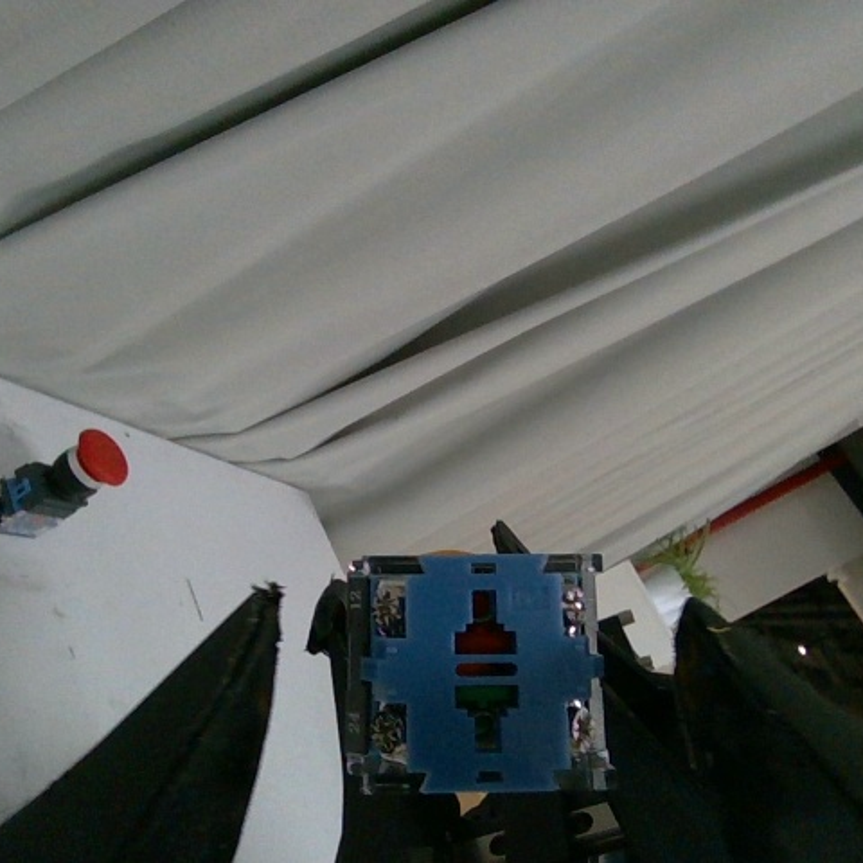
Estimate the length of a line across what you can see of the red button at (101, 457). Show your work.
Real size ≈ 3.6 cm
Edge pixels: (79, 436), (124, 480)
Size in pixels = √((124 − 79)² + (480 − 436)²) = 63 px
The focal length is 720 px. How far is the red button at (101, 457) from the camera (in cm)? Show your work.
Depth = focal length × real size ÷ size in pixels = 720 × 3.6 ÷ 63 = 41.1 cm
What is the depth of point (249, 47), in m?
0.309
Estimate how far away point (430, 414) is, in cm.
78.0
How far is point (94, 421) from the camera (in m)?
0.577
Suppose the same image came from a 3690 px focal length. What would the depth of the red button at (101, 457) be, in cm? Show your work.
Depth = focal length × real size ÷ size in pixels = 3690 × 3.6 ÷ 63 = 210.9 cm
